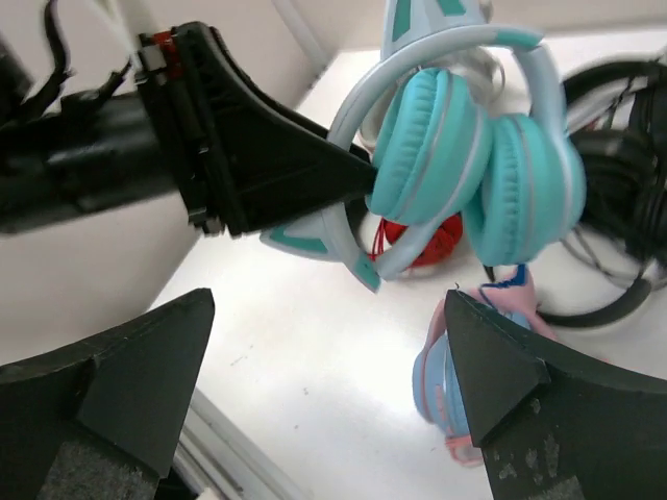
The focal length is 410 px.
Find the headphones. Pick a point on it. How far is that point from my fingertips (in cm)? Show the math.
Where the fingertips would meet: at (326, 299), depth ~ 14.9 cm
Headphones: at (508, 171), depth ~ 21.0 cm
Ahead = object depth - fingertip depth = 21.0 - 14.9 = 6.1 cm
Right of the fingertips ~ 9.1 cm
Down from the fingertips ~ -5.8 cm
Straight-line distance = sqrt(ahead**2 + right**2 + down**2) = sqrt(6.1**2 + 9.1**2 + (-5.8)**2) = 12.4 cm
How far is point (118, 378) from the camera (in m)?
0.088
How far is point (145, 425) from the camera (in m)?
0.100
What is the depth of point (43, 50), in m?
0.584
